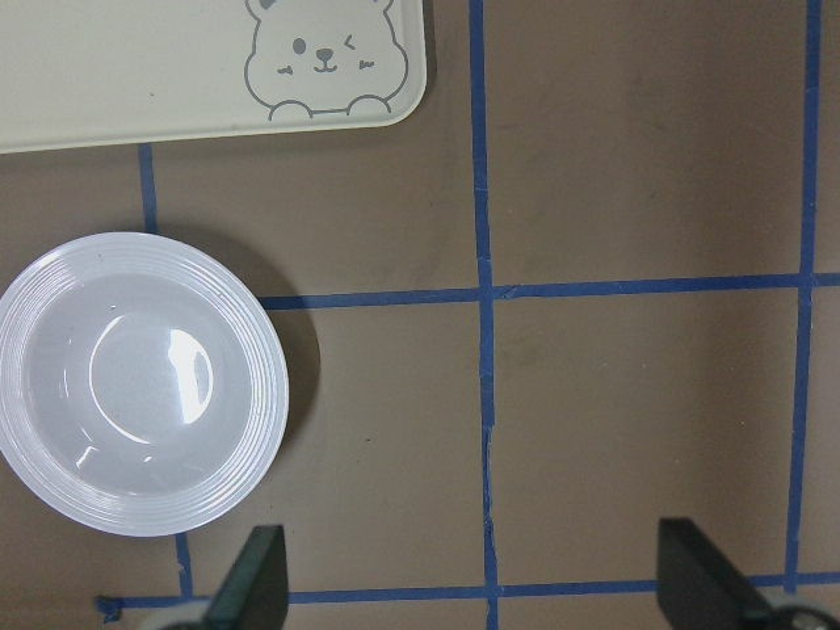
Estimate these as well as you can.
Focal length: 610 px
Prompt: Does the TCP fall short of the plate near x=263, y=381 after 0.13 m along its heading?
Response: yes

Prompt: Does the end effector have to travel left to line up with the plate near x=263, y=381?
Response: yes

